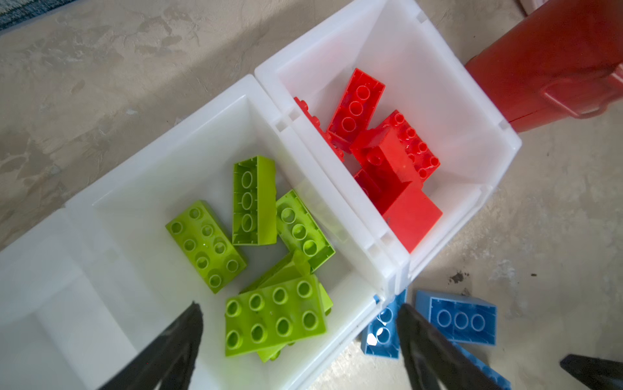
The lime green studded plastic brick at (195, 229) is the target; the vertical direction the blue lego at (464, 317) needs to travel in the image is up.
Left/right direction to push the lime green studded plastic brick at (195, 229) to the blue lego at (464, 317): right.
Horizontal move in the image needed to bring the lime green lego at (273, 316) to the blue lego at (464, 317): right.
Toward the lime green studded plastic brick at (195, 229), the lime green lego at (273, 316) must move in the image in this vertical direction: up.
